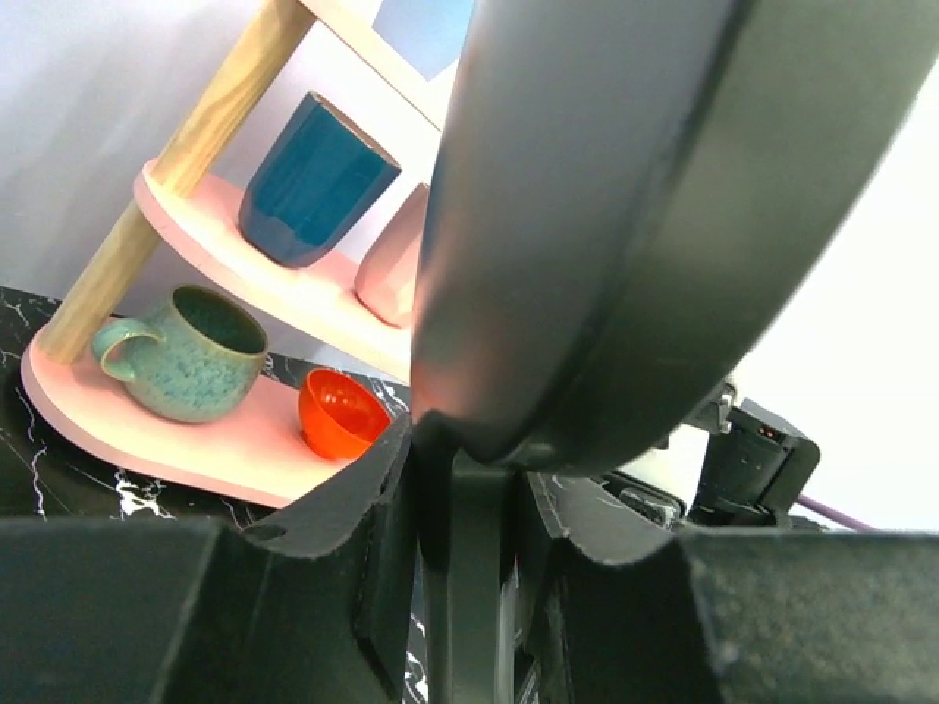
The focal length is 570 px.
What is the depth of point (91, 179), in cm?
47.4
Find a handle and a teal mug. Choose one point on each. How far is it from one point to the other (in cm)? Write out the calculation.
Handle: at (119, 330), depth ≈ 40.1 cm
Teal mug: at (191, 363), depth ≈ 43.5 cm
Difference in the image plane ≈ 4.2 cm
Depth difference = 43.5 - 40.1 = 3.4 cm
Straight-line distance = √(difference in the image plane² + depth difference²) = √(4.2² + 3.4²) = 5.4 cm
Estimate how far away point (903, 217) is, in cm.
81.2
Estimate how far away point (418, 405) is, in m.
0.118
